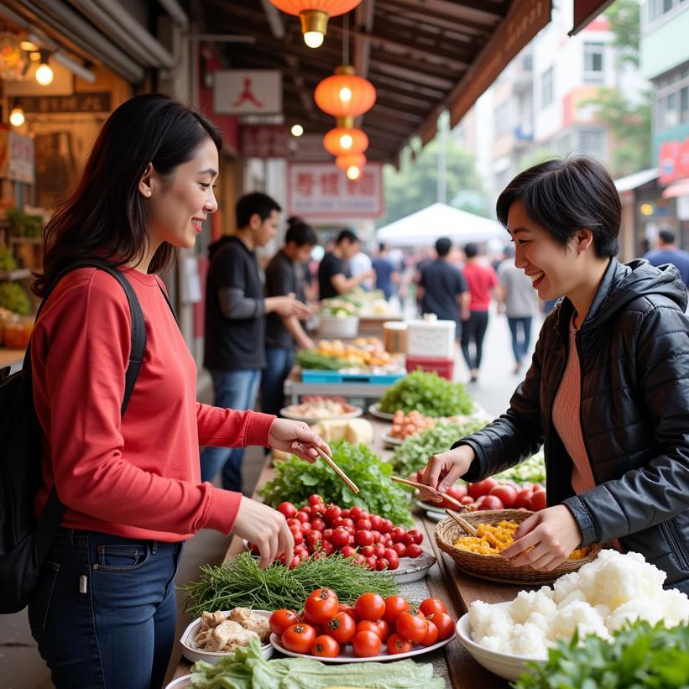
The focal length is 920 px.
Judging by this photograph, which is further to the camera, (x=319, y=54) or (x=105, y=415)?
(x=319, y=54)

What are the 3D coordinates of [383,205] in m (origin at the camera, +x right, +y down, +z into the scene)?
(0.75, -2.68, 17.77)

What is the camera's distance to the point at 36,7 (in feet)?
19.2

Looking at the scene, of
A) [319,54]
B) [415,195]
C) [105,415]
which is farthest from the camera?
[415,195]

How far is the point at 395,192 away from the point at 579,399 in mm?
72965

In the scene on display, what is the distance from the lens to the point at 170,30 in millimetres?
8961

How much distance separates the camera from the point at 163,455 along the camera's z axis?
6.93 ft

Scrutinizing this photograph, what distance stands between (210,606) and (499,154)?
66.4 meters

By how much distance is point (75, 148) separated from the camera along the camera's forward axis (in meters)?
12.1

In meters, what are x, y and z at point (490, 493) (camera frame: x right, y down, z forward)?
(0.60, 0.61, 3.73)

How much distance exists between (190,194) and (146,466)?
2.10 feet

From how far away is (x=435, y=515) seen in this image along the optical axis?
3697mm

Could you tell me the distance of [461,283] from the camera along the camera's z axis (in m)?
13.4

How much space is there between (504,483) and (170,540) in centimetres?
197

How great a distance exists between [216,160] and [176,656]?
3.06 m

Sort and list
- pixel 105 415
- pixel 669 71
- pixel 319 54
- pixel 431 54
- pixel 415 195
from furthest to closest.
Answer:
pixel 415 195, pixel 669 71, pixel 319 54, pixel 431 54, pixel 105 415

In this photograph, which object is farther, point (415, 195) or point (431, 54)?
point (415, 195)

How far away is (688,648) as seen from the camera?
148 cm

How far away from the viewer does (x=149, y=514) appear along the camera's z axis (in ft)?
6.28

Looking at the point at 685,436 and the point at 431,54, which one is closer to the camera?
the point at 685,436

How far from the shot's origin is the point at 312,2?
4.94m

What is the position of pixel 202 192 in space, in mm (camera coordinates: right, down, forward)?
(-337, -361, 2208)

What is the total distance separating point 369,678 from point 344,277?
11142mm
